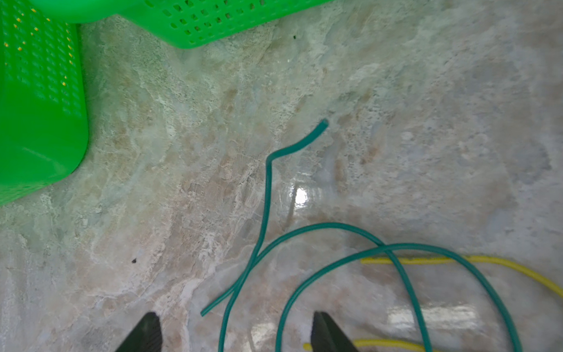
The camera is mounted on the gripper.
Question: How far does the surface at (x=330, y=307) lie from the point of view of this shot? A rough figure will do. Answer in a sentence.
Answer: The surface at (x=330, y=307) has a depth from the camera of 17cm.

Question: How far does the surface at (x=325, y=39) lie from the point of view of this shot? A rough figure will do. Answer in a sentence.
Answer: The surface at (x=325, y=39) has a depth from the camera of 19cm.

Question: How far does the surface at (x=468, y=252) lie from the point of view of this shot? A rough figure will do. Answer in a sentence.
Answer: The surface at (x=468, y=252) has a depth from the camera of 16cm.

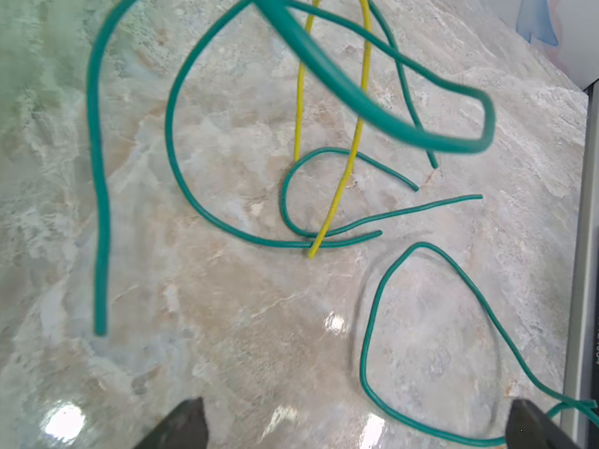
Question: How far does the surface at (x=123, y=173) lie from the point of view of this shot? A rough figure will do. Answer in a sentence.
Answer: The surface at (x=123, y=173) has a depth from the camera of 18cm.

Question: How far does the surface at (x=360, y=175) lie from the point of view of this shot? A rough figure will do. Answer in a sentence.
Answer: The surface at (x=360, y=175) has a depth from the camera of 22cm.

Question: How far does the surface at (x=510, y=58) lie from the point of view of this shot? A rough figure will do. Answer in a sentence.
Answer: The surface at (x=510, y=58) has a depth from the camera of 33cm.

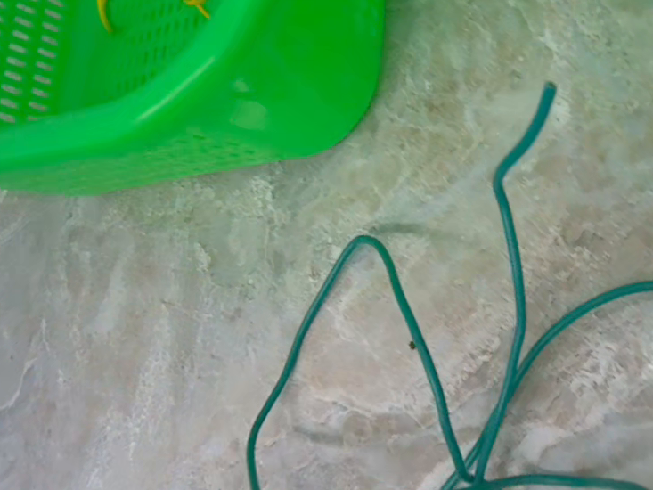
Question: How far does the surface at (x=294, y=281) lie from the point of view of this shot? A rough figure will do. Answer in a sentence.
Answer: The surface at (x=294, y=281) has a depth from the camera of 26cm.

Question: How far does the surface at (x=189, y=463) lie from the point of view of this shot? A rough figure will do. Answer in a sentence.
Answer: The surface at (x=189, y=463) has a depth from the camera of 28cm.

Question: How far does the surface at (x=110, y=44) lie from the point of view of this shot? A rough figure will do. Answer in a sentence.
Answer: The surface at (x=110, y=44) has a depth from the camera of 37cm.

